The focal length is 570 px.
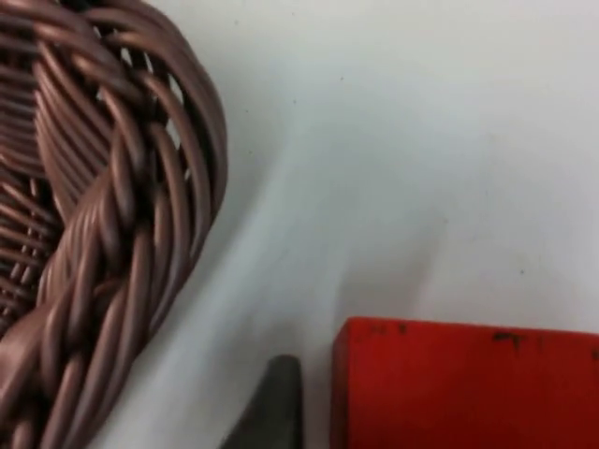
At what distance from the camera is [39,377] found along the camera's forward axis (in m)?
0.091

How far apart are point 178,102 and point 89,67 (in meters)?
0.018

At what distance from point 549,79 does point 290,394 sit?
0.143 metres

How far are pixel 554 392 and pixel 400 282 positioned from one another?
0.197 feet

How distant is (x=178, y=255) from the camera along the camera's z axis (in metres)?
0.096

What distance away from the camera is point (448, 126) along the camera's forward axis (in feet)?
0.586

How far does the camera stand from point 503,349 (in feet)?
0.368

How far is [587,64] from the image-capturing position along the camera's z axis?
0.608 ft

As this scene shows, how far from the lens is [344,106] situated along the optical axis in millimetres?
180

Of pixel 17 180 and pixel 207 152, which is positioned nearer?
pixel 207 152

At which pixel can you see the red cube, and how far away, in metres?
[468, 387], 0.110 metres

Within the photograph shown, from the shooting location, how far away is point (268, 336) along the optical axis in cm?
16.0

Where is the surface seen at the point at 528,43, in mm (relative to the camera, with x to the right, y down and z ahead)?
(75, -64, 187)

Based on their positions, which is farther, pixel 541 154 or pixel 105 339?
pixel 541 154

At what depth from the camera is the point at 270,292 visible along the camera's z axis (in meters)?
0.163

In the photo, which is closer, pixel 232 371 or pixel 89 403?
pixel 89 403

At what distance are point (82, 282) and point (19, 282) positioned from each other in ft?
0.213

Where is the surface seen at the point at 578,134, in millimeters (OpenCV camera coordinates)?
(87, -33, 178)
